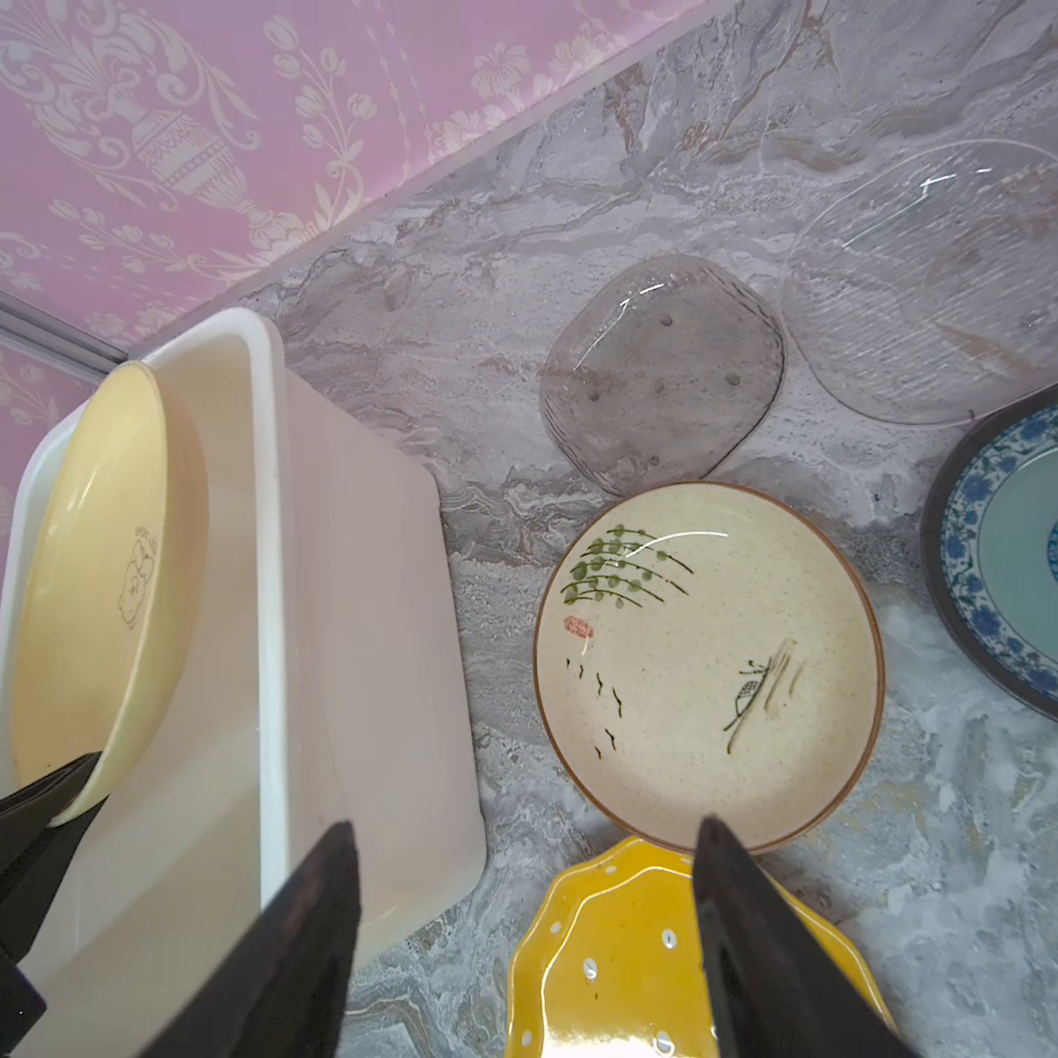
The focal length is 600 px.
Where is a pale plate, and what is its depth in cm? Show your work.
Location: (707, 641)
Endpoints: (534, 664), (882, 668)
Size in the image = sqrt((882 - 534)^2 + (668 - 664)^2) = 348 px
Physical size: about 17.7 cm
Distance = focal length * physical size / size in the image = 600 * 17.7 / 348 = 30.5 cm
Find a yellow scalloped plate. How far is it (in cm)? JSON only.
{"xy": [607, 964], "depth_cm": 31.8}
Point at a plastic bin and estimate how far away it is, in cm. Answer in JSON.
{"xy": [314, 729], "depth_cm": 26.5}
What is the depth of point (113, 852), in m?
0.349
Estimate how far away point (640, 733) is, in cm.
33.9
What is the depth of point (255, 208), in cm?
59.6
